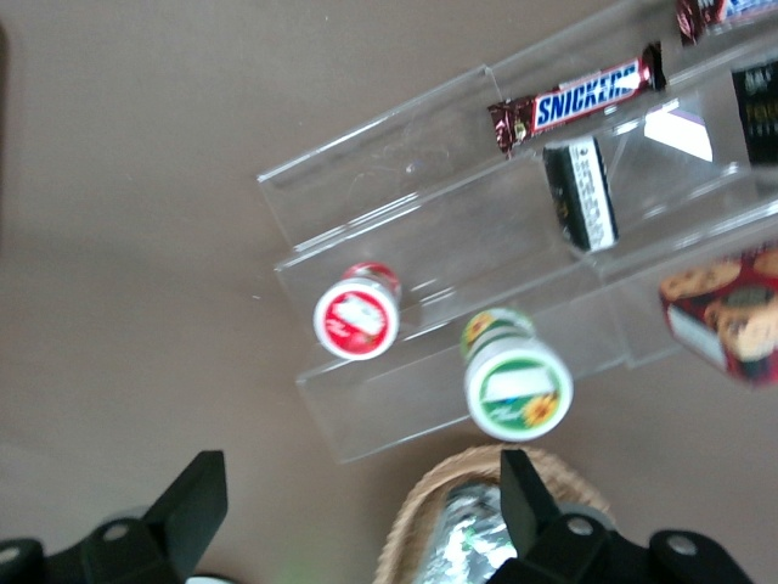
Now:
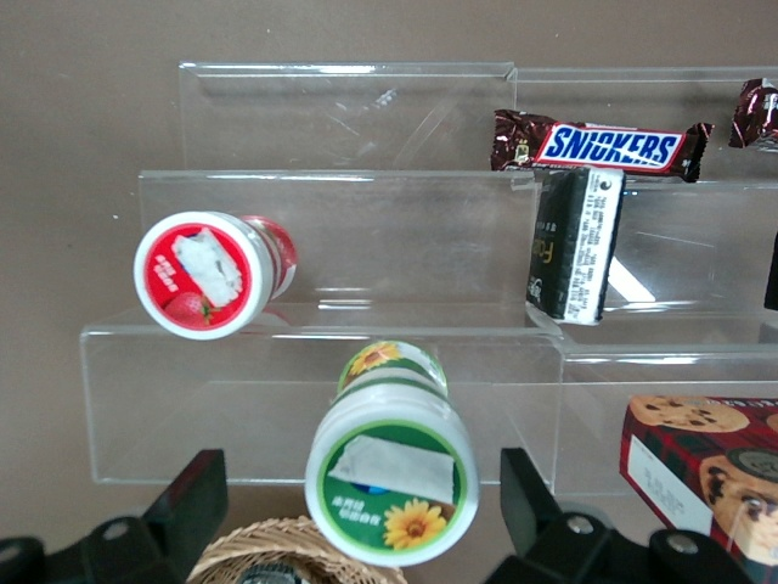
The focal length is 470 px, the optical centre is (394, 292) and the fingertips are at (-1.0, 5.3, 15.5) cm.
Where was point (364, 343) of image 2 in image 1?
[466, 318]
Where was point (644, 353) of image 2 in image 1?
[657, 249]
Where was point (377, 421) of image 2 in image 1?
[497, 364]
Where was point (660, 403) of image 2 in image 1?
[680, 278]
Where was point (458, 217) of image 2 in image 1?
[494, 203]
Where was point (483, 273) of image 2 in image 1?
[526, 233]
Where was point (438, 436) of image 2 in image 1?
[533, 359]
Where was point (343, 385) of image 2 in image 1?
[466, 350]
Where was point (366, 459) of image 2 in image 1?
[499, 386]
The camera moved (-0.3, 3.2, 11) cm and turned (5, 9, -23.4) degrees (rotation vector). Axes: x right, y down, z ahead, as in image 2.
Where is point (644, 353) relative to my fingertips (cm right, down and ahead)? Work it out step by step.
Match in image 1: (657, 249)
Lens distortion: small
With the camera's turn undone = (657, 249) rotated by (-5, -9, 23.4) degrees = (558, 377)
Shift in x = 558 - 644 = -86 px
Pixels from centre = 558 - 394 = 164 px
Depth = (focal length * move right - pixels from centre * move ahead) / shift = (470 * (-0.3) - 164 * 11) / (-86) = (-141 - 1804) / (-86) = -1945 / (-86) = 22.6 cm
Right of the camera = (x - centre x) * depth / focal length = (644 - 394) * 22.6 / 470 = 12.0 cm
Down from the camera = (y - centre y) * depth / focal length = (353 - 292) * 22.6 / 470 = 2.9 cm
From the fingertips = (right, down, depth) - fingertips = (12.0, 2.9, 22.6) - (-1.0, 5.3, 15.5) = (13.0, -2.4, 7.1) cm
Would closing now pinch that exact spot? no
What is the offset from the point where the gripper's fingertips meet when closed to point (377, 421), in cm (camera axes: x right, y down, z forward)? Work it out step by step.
Match in image 1: (497, 364)
Lens distortion: small
With the camera's turn undone = (497, 364) rotated by (-5, -9, 23.4) degrees = (380, 425)
Shift in y = 425 - 421 = 4 px, too small to triangulate
Depth by eye ≈ 14.3 cm
Right of the camera = (x - centre x) * depth / focal length = (377 - 394) * 14.3 / 470 = -0.5 cm
Down from the camera = (y - centre y) * depth / focal length = (421 - 292) * 14.3 / 470 = 3.9 cm
From the fingertips = (right, down, depth) - fingertips = (-0.5, 3.9, 14.3) - (-1.0, 5.3, 15.5) = (0.5, -1.4, -1.2) cm
Would closing now pinch that exact spot? maybe
